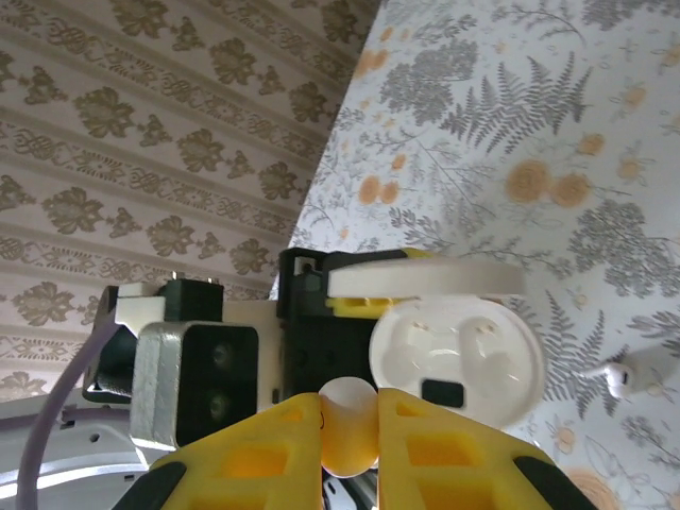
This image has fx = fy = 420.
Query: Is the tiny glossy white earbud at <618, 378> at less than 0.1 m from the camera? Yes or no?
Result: no
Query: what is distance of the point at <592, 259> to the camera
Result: 31.3 cm
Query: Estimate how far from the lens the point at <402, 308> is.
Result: 14.5 cm
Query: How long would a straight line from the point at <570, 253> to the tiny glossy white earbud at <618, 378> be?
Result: 10.0 cm
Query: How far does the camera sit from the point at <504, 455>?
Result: 6.3 cm
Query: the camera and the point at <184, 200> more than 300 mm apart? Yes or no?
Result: yes
